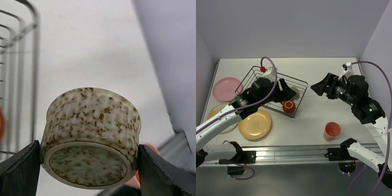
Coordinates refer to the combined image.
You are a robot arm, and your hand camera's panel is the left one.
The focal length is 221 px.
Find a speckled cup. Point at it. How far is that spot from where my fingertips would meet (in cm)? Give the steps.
Where the fingertips would meet: pixel (90, 147), depth ~ 14.9 cm
Speckled cup: pixel (91, 125), depth ~ 12.0 cm
Forward = object depth - fingertip depth = 12.0 - 14.9 = -2.9 cm
Right of the fingertips ~ 0.2 cm
Down from the fingertips ~ -1.6 cm
Total distance = sqrt(forward**2 + right**2 + down**2) = sqrt((-2.9)**2 + 0.2**2 + (-1.6)**2) = 3.3 cm
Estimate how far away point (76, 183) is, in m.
0.157
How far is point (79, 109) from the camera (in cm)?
12.5
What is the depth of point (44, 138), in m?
0.133
